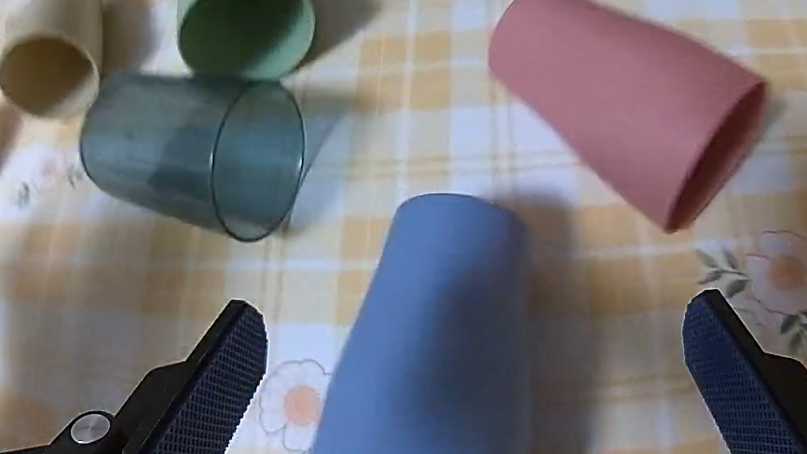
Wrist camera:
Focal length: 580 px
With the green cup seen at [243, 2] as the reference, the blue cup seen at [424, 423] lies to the right in the picture.
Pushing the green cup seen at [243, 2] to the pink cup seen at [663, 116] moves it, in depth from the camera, closer
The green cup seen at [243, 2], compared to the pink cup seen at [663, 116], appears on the left side in the image.
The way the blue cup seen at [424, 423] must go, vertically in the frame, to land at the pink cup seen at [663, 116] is up.
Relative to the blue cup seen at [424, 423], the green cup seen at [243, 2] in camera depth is farther.
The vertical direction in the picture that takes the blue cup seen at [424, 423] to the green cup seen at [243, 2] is up.
